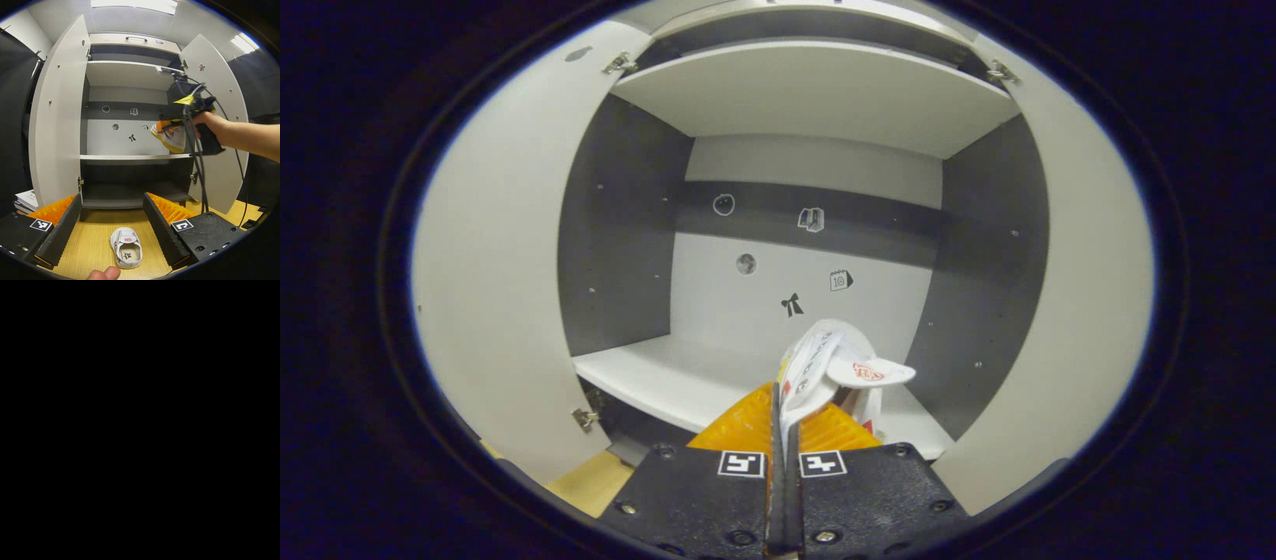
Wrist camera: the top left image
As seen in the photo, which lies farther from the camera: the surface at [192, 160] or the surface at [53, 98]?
the surface at [192, 160]

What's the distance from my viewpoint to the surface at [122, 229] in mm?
approx. 342 mm

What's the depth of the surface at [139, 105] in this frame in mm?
approx. 693 mm

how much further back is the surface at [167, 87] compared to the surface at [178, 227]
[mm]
approx. 607 mm

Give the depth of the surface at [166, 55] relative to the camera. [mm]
approx. 516 mm

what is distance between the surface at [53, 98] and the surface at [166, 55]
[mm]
approx. 637 mm

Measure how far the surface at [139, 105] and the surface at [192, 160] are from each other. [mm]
approx. 445 mm

